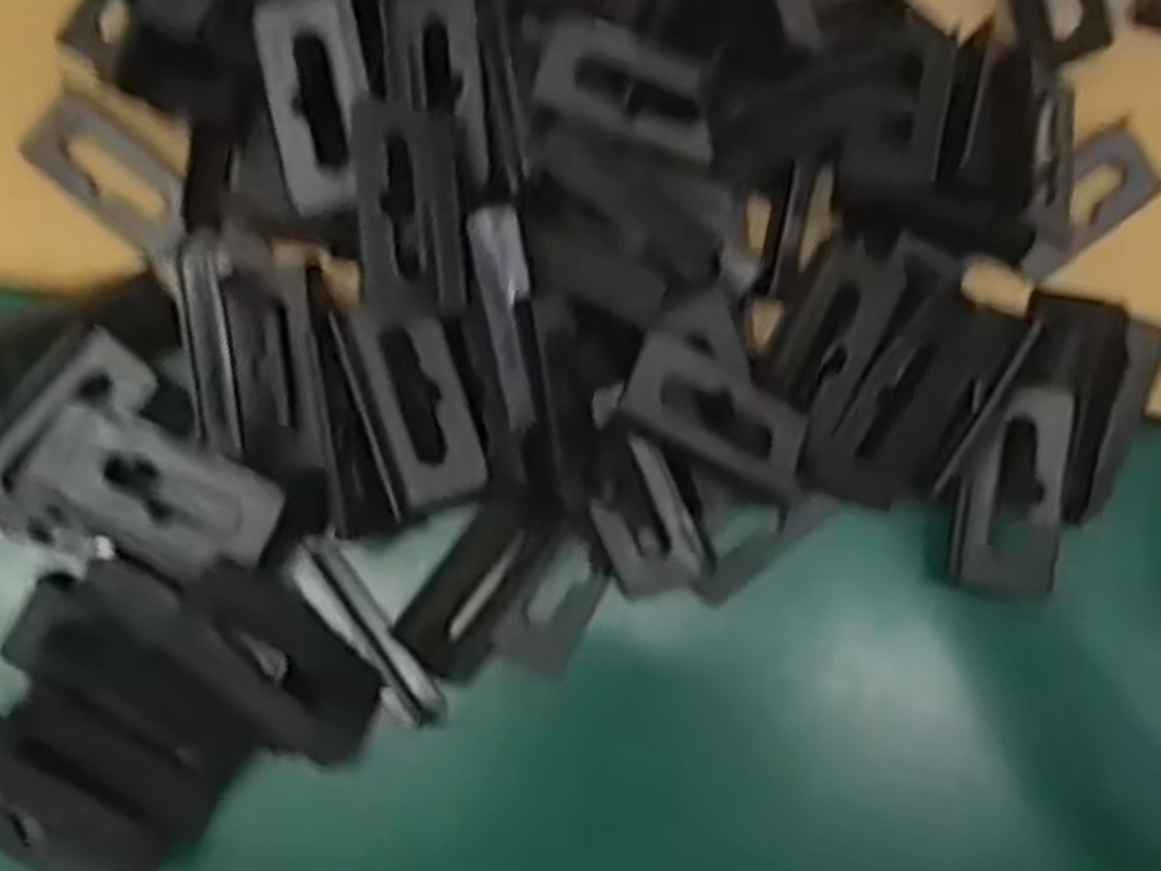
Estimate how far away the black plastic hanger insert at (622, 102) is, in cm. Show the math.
Edge pixels: (535, 70), (710, 138)
True size: about 4.4 cm
Size in pixels = sqrt((710 - 535)^2 + (138 - 70)^2) = 188 px
Focal length: about 1180 px
Depth = focal length * true size / size in pixels = 1180 * 4.4 / 188 = 27.6 cm
